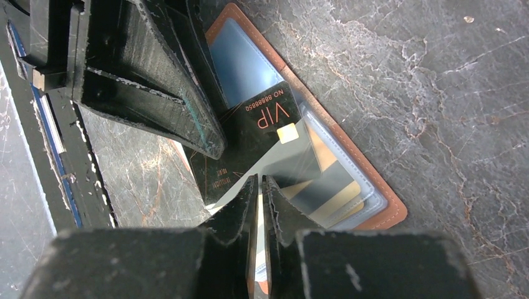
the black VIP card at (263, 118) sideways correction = right: 2 millimetres
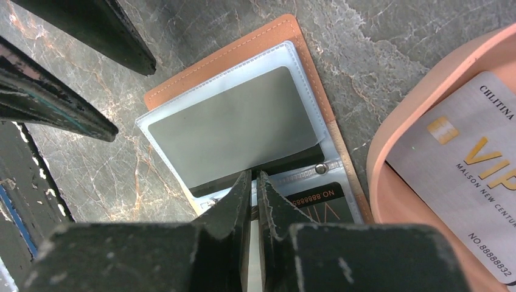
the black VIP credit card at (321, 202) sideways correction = right: 37 millimetres
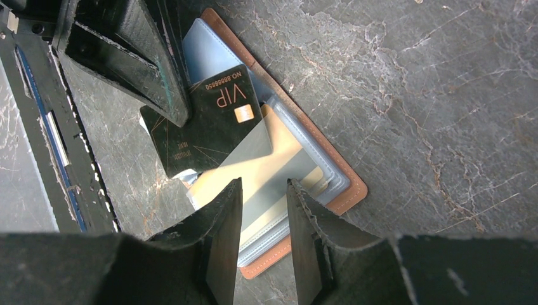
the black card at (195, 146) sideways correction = left: 46 millimetres
